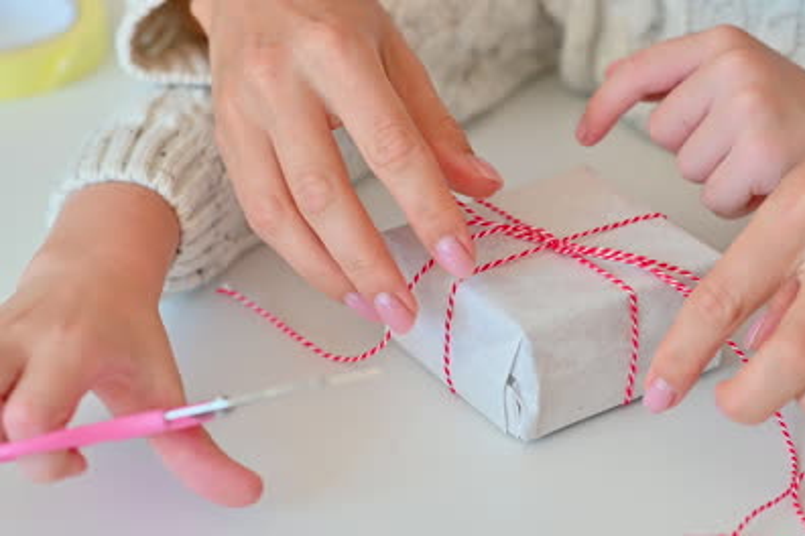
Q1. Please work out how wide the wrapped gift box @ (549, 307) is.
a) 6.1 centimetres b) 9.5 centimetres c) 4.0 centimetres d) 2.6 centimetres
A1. b

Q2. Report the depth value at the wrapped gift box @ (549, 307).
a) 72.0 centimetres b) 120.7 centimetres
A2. a

